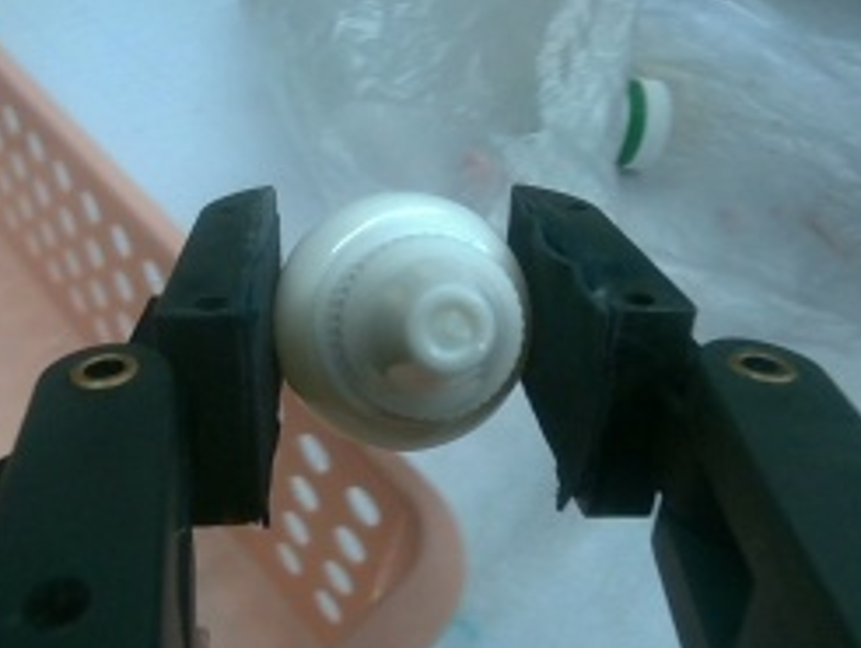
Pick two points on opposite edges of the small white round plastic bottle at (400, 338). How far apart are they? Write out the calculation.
Physical size ≈ 3.1 cm
Edges: (400, 194), (400, 450)
Size in pixels = 450 − 194 = 256 px
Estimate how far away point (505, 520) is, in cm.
22.7
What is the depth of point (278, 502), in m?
0.18
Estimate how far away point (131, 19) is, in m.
0.38
